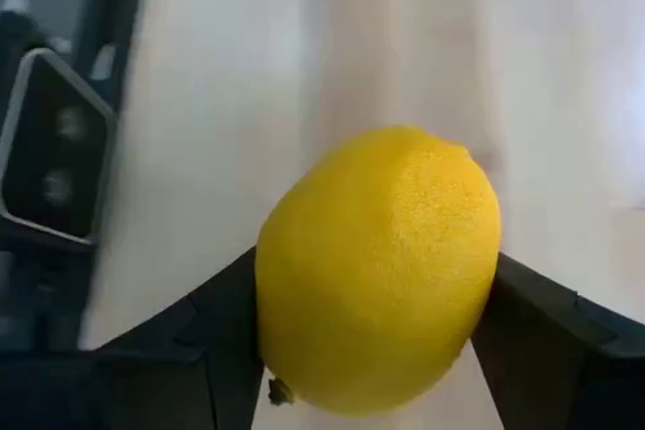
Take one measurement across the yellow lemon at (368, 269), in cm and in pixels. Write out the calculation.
Actual size ≈ 4.5 cm
Endpoints: (257, 251), (489, 289)
Size in pixels = √((489 - 257)² + (289 - 251)²) = 235 px
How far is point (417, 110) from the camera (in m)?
0.164
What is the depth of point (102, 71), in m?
0.150
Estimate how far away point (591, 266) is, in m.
0.154
